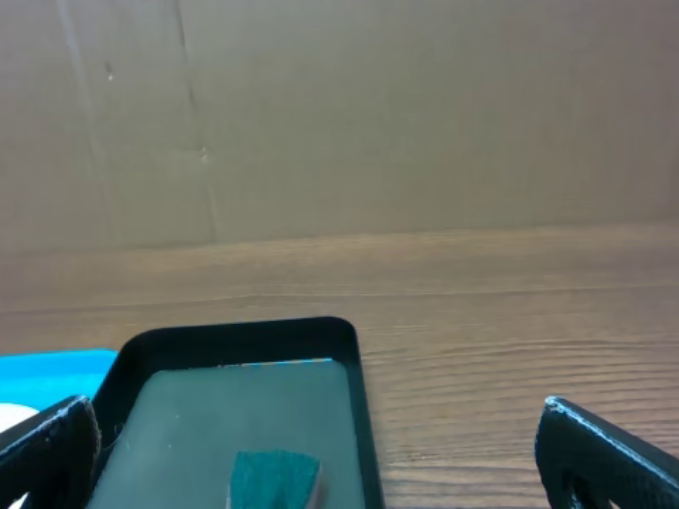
The camera is separated from point [173, 48] by 53.2 cm.
The camera is separated from point [279, 243] by 62.3 cm.
The camera is separated from point [652, 98] by 56.9 cm.
The camera is separated from point [244, 344] by 38.5 cm.
The camera is separated from point [178, 150] by 58.2 cm.
The camera is separated from point [338, 332] by 38.0 cm.
Going straight from point [173, 48] to point [178, 150] covers 12.2 cm.
Between point [244, 344] and point [652, 98], the distance is 56.0 cm.
